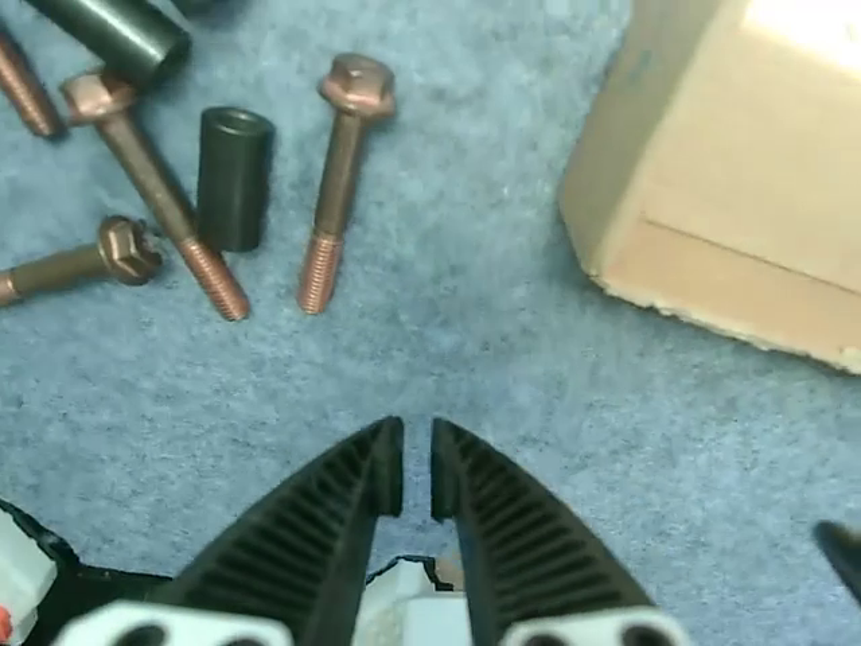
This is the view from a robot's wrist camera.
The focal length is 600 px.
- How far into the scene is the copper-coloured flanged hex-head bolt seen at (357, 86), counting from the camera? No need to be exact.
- 14 centimetres
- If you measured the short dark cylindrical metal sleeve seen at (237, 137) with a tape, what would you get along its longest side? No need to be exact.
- 4 centimetres
